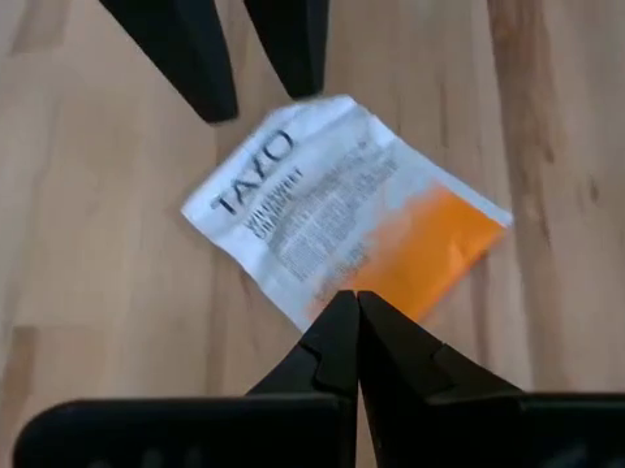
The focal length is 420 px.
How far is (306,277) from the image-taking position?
0.415ft

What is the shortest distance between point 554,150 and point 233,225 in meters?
0.098

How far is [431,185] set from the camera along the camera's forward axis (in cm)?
12.5

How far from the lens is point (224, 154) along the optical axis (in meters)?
0.151

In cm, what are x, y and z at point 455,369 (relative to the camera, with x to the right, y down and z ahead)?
(2.2, 2.1, 6.4)

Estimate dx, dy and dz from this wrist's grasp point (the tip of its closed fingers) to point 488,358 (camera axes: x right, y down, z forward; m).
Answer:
(0.034, 0.014, 0.001)

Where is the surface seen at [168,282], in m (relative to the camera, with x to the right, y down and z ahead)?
(-0.048, 0.016, 0.143)

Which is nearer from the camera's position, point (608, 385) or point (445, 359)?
point (445, 359)

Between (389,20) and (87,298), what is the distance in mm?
144

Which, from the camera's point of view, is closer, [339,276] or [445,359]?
[445,359]

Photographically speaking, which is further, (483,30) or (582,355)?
(483,30)

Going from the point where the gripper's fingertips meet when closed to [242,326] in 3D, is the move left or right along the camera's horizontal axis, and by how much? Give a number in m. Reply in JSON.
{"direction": "left", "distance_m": 0.034}

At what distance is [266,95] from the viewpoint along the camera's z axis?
6.02 inches

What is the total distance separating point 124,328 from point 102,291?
0.017 meters

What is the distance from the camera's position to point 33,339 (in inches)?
5.97

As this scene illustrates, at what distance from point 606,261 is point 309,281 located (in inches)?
3.15

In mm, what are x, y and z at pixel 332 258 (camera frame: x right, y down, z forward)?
(6, 7, 127)

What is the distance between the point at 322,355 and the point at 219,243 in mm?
75

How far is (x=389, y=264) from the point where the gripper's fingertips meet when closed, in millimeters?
18

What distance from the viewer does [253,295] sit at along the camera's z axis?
0.133 m

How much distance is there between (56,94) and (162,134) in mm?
62

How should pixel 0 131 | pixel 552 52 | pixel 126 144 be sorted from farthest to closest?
pixel 0 131, pixel 126 144, pixel 552 52

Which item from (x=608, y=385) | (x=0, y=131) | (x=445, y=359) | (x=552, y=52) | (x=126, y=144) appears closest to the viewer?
(x=445, y=359)

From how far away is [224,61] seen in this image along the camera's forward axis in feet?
0.319

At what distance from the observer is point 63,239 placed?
0.527ft

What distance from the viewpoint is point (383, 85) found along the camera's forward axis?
14.1 cm

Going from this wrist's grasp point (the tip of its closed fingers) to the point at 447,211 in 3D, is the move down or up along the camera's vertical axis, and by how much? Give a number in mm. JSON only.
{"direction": "up", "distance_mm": 25}
